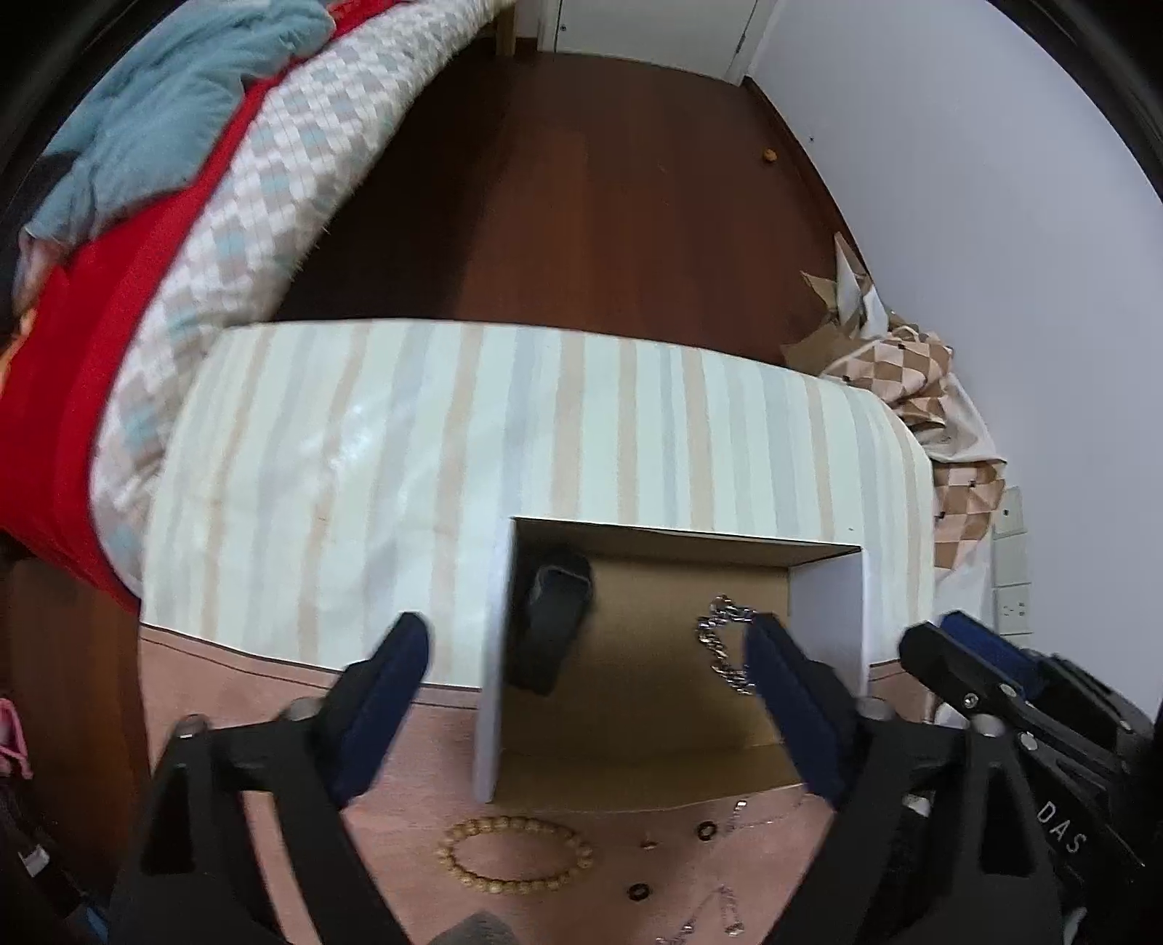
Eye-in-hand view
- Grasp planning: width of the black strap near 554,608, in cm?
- 2.4 cm
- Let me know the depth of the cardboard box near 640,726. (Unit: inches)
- 8.8 in
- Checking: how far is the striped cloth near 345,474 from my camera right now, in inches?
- 9.3 in
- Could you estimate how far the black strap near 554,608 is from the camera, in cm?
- 18.6 cm
